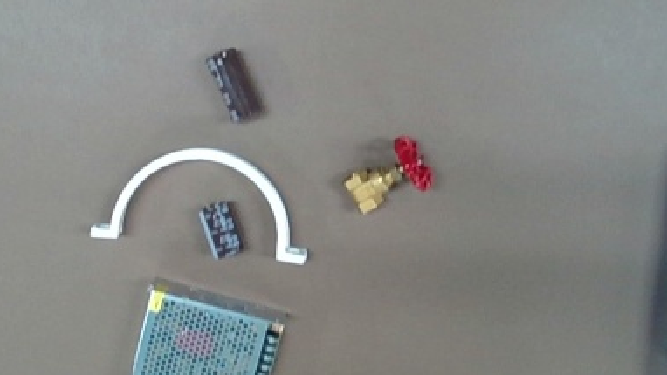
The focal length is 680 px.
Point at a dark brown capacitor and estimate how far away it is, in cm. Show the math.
Location: (233, 84)
Endpoints: (220, 50), (251, 119)
Span in the image = sqrt((251 - 220)**2 + (119 - 50)**2) = 76 px
True span ~ 6.6 cm
Depth = focal length * true span / span in the image = 680 * 6.6 / 76 = 59.1 cm
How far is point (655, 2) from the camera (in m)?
0.597
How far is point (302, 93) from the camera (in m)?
0.620
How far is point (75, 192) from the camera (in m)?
0.641
